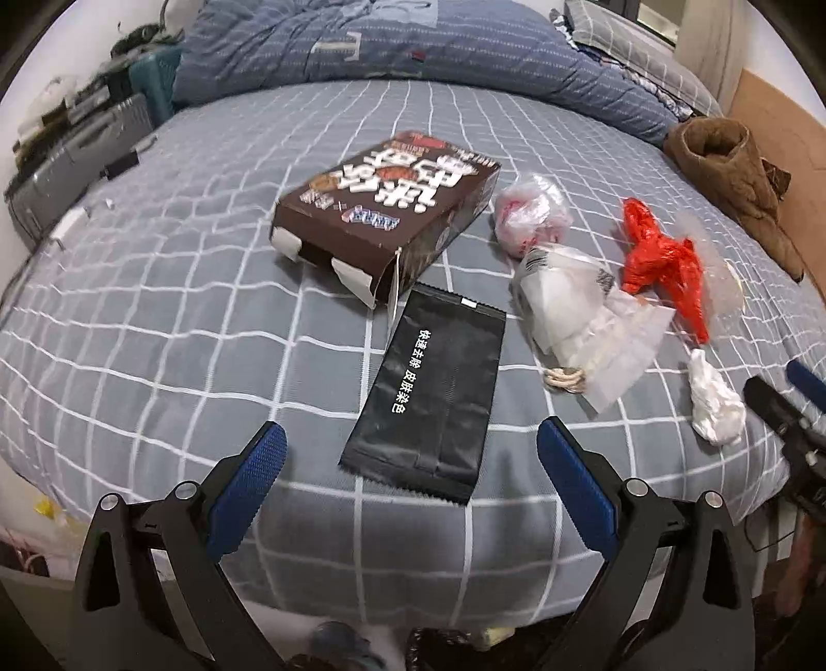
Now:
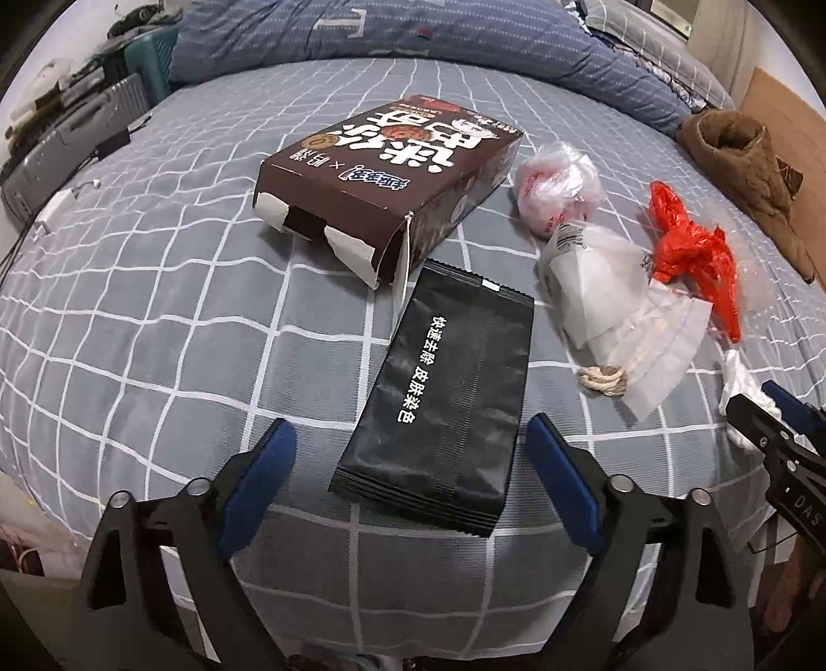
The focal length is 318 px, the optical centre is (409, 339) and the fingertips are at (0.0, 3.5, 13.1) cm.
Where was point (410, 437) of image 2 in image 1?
[402, 424]
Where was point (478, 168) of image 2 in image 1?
[458, 203]
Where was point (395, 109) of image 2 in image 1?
[388, 148]
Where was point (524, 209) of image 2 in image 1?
[501, 234]
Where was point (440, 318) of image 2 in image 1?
[425, 331]
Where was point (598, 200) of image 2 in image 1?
[567, 223]
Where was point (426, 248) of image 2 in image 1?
[415, 273]
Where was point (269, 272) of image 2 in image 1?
[285, 295]
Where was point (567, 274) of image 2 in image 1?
[533, 292]
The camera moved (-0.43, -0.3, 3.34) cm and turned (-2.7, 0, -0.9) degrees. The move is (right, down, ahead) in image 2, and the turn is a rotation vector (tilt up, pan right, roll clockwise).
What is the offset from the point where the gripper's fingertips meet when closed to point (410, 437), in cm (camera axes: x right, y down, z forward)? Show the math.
In image 1: (402, 424)
Lens distortion: small
With the camera's turn undone = (402, 424) rotated by (2.7, 0, 0.9) degrees = (401, 408)
Disparity in y = 408 - 437 = -29 px
Pixels from centre = 408 - 339 = 69 px
Depth = (focal length · move down - pixels from centre · move ahead) / disparity = (318 · (-0.3) - 69 · 3.34) / (-29) = (-95.4 - 230.46) / (-29) = -325.86 / (-29) = 11.2 cm
Right of the camera ≈ 0.0 cm
Down from the camera ≈ 3.6 cm
Offset = (right, down, depth) - fingertips = (0.0, 3.6, 11.2) - (0.0, 3.5, 13.1) = (0.0, 0.1, -1.9) cm
Would closing now pinch that exact spot? yes
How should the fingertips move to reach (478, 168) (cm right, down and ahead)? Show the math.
In image 1: (458, 203)
Lens distortion: too large to triangulate
Depth ≈ 14.5 cm
Right of the camera ≈ 3.6 cm
Down from the camera ≈ -8.8 cm
Offset = (right, down, depth) - fingertips = (3.6, -8.8, 14.5) - (0.0, 3.5, 13.1) = (3.6, -12.3, 1.4) cm
Would closing now pinch that exact spot? no
